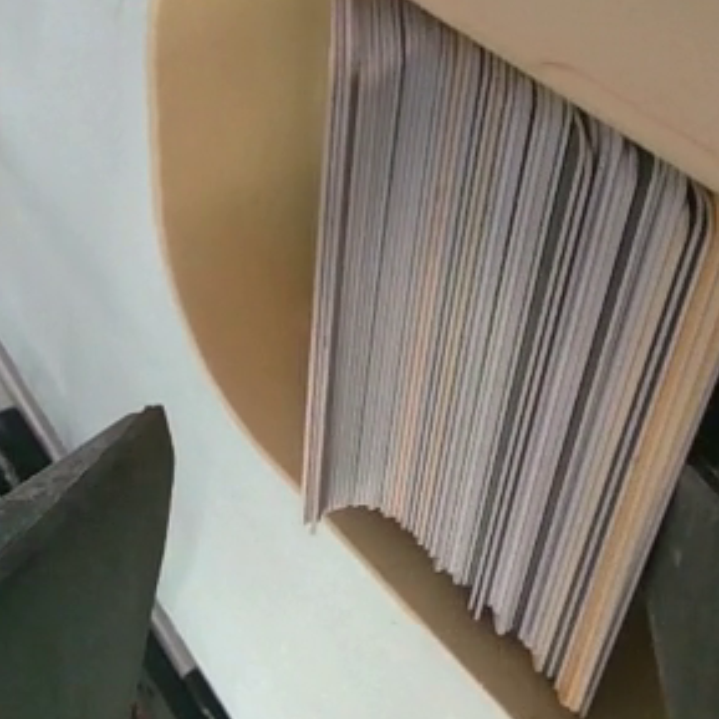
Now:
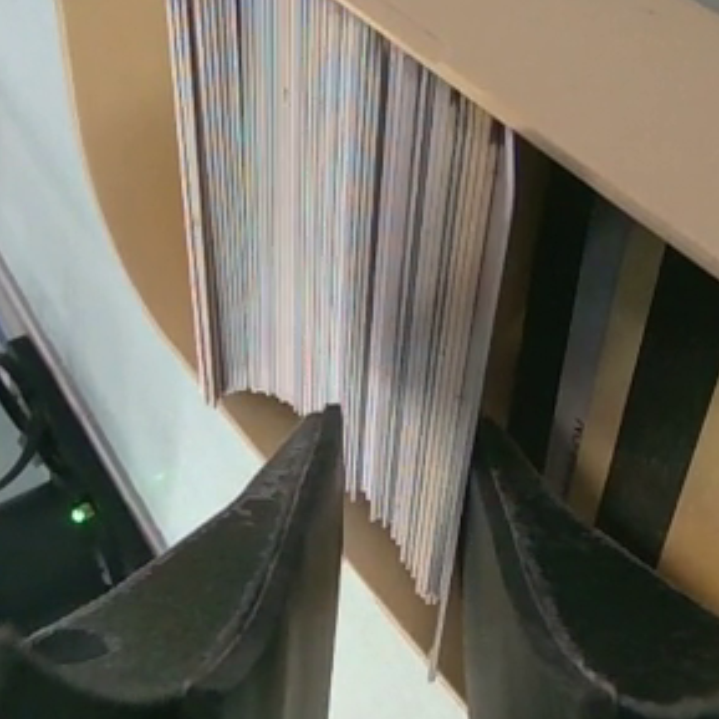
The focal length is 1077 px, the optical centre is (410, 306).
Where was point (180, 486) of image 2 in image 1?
[197, 571]
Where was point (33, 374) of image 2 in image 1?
[23, 447]
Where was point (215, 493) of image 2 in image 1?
[241, 581]
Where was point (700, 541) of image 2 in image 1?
out of view
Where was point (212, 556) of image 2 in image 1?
on the gripper
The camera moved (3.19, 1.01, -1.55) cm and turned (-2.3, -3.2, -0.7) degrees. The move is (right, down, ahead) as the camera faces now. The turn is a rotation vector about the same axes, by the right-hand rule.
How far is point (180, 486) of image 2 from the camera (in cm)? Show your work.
In image 1: (197, 571)
Lens distortion: small
Corrected for the turn = (197, 571) rotated by (2.3, 3.2, 0.7) degrees = (258, 521)
Disparity in x = 258 - 180 = 78 px
Pixels from centre = 258 - 410 = -152 px
Depth = (focal length × move right - pixels from centre × move ahead) / disparity = (1077 × 3.19 - (-152) × (-1.55)) / 78 = (3435.63 - 235.6) / 78 = 3200.03 / 78 = 41.0 cm
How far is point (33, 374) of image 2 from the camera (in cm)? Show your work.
In image 1: (23, 447)
Lens distortion: small
Corrected for the turn = (23, 447) rotated by (2.3, 3.2, 0.7) degrees = (90, 397)
Disparity in x = 90 - 33 = 57 px
Pixels from centre = 90 - 410 = -320 px
Depth = (focal length × move right - pixels from centre × move ahead) / disparity = (1077 × 3.19 - (-320) × (-1.55)) / 57 = (3435.63 - 496) / 57 = 2939.63 / 57 = 51.6 cm
